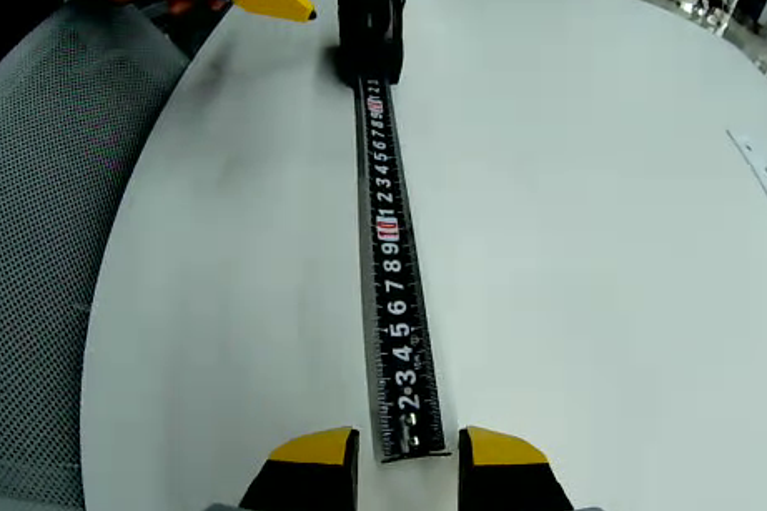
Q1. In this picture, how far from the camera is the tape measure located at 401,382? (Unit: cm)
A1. 13.8

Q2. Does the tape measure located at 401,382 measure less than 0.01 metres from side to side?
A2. no

